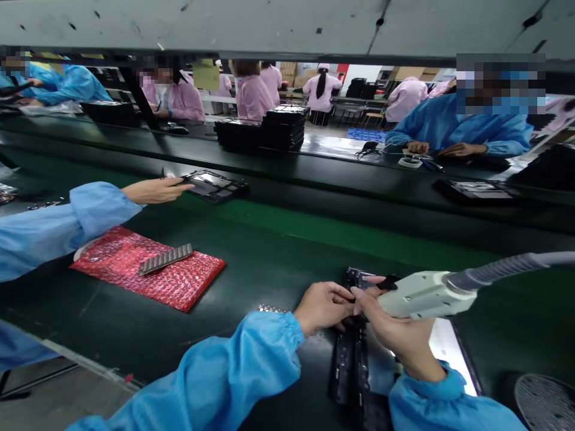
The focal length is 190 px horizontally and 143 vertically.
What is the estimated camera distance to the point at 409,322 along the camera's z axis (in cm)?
21.3

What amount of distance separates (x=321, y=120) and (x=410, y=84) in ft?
4.75

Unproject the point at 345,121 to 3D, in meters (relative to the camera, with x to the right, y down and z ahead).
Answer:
(1.124, -2.443, 3.669)

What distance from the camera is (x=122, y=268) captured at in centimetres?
36.1

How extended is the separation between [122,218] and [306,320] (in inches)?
16.93

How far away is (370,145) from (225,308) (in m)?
1.14

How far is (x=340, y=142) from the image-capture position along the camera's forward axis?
1.06 m

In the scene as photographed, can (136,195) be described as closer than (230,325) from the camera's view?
No

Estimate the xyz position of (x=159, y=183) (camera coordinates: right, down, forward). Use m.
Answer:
(-0.294, -0.099, 0.406)

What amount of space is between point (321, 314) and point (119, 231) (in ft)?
1.46

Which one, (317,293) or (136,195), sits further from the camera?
(136,195)

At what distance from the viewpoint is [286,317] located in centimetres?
26.4

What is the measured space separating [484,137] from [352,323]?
4.394 feet

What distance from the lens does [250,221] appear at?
1.654 feet

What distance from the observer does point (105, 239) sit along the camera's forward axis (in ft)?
1.20

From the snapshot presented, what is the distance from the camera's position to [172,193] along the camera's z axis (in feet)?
1.44

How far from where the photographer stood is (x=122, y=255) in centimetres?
37.5

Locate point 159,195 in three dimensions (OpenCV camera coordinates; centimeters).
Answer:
(-30.4, -6.2, 42.0)

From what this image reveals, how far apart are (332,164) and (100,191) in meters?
0.98

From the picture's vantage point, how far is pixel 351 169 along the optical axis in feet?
3.22
